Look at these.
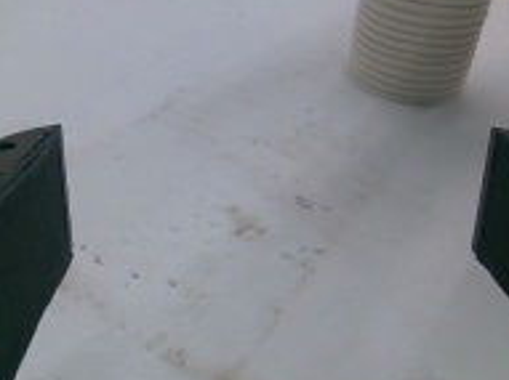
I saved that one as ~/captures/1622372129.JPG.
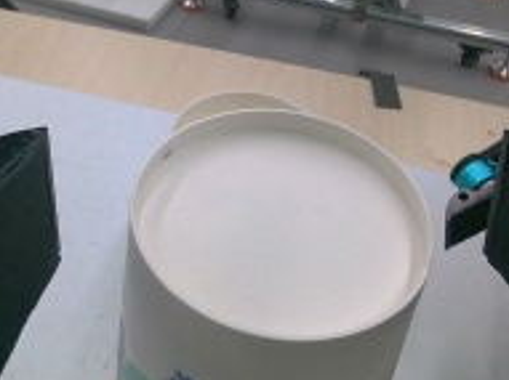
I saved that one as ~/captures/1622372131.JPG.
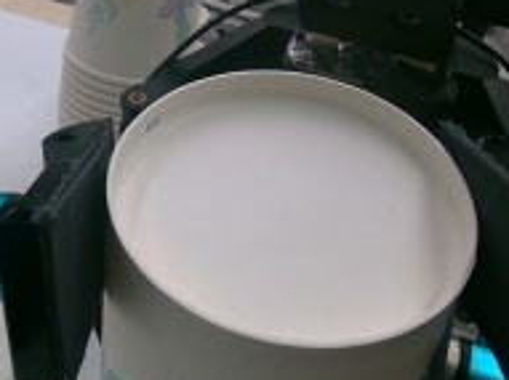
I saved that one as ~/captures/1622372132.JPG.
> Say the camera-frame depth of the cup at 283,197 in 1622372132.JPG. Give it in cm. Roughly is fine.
9 centimetres
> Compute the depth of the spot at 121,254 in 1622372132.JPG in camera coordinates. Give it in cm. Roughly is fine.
8 centimetres
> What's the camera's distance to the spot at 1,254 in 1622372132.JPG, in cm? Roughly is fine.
7 centimetres
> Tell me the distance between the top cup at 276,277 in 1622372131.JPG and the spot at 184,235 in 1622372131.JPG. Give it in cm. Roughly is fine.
2 centimetres
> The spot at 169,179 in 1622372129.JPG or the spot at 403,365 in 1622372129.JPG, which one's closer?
the spot at 403,365 in 1622372129.JPG
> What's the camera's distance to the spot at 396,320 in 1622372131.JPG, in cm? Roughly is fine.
10 centimetres
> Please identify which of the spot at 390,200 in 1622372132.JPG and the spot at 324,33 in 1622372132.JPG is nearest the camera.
the spot at 390,200 in 1622372132.JPG
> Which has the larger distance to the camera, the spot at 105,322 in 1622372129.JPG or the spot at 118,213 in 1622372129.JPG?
the spot at 118,213 in 1622372129.JPG
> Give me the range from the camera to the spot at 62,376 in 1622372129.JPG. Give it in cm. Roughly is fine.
18 centimetres
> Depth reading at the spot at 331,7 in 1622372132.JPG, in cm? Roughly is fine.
15 centimetres
